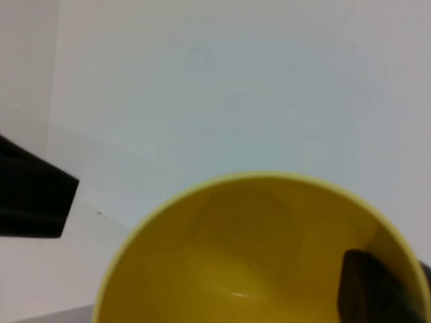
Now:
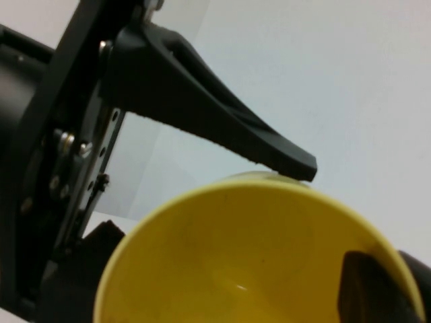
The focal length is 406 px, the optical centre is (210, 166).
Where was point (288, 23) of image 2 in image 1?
out of view
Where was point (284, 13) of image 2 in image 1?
out of view
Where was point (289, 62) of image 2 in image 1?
out of view
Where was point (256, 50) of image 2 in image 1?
out of view
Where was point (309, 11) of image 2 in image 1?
out of view
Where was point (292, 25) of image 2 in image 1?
out of view
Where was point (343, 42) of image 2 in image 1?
out of view
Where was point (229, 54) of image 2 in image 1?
out of view
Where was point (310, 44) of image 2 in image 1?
out of view
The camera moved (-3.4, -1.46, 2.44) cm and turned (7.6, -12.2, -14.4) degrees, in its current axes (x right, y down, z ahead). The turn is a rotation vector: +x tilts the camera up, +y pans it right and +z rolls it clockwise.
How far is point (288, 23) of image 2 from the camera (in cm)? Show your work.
Match in image 1: out of view, so can't triangulate
Depth by eye ≈ 65.9 cm
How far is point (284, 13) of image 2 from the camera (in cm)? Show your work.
Match in image 1: out of view, so can't triangulate
Depth by eye ≈ 66.1 cm
